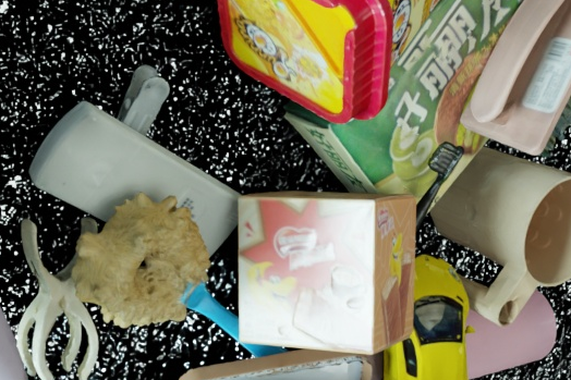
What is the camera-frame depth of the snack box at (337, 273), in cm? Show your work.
Edges: (238, 273), (413, 273)
Physical span across the view ~ 11.2 cm
Span in the image = 413 - 238 = 175 px
Focal length ~ 1000 px
Depth = focal length * physical span / span in the image = 1000 * 11.2 / 175 = 64.0 cm
